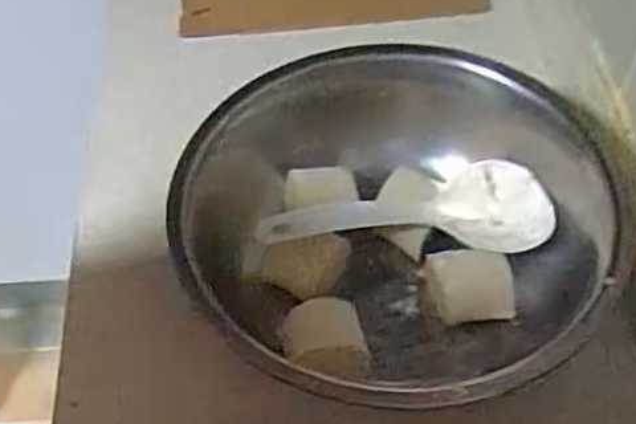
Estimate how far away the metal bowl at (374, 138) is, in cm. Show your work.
Opposite edges: (166, 226), (621, 226)
Physical size: about 28.8 cm
Size in pixels = 621 - 166 = 455 px
Focal length: about 790 px
Distance from the camera = focal length * physical size / size in pixels = 790 * 28.8 / 455 = 50.0 cm
